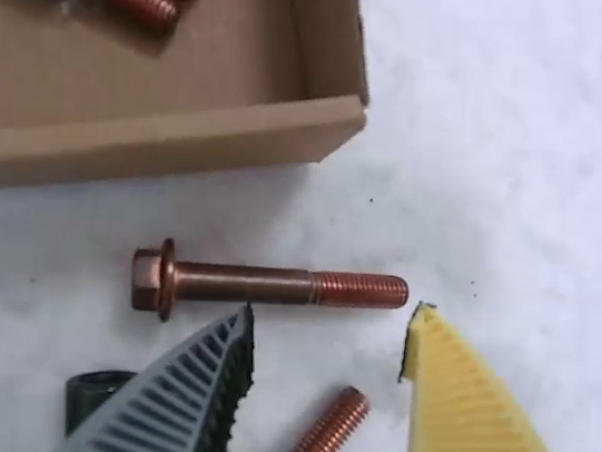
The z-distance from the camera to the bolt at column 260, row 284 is 0.13 metres.
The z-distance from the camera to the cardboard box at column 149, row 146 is 0.10 metres.
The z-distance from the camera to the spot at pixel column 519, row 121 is 0.17 metres.
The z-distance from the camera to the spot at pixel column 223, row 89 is 0.14 metres.
